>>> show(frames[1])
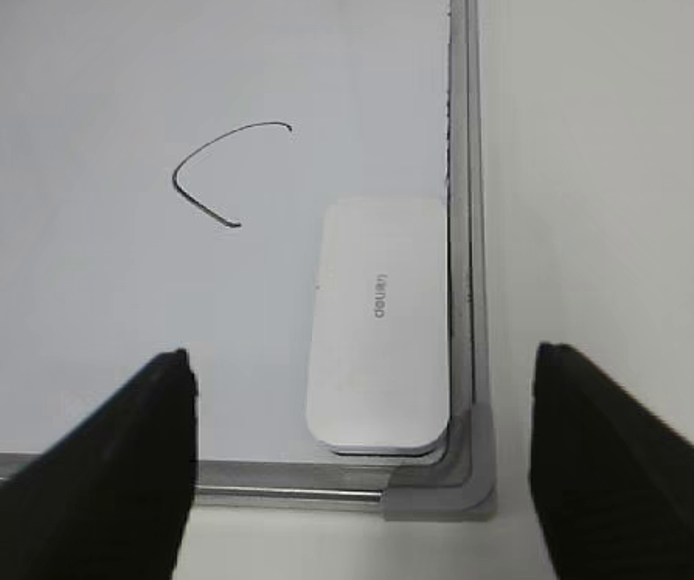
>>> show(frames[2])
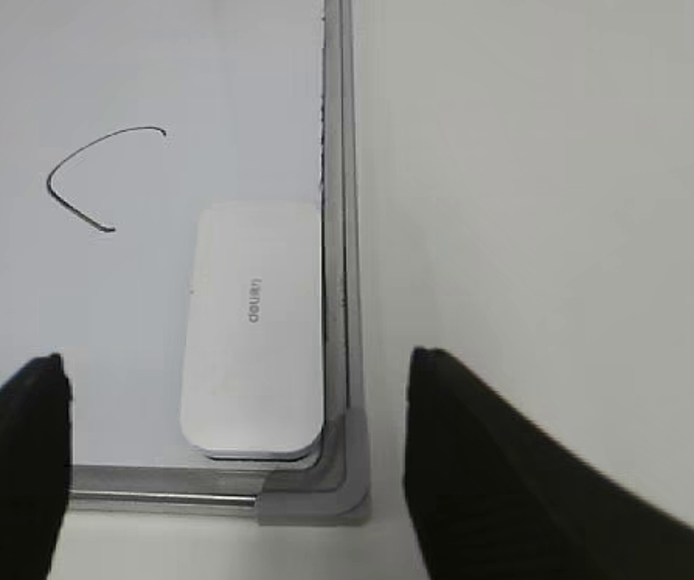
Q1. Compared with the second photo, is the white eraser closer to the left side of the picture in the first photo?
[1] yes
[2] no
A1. 2

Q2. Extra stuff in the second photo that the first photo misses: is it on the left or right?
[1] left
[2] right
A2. 2

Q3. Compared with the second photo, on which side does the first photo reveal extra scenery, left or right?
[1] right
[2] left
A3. 2

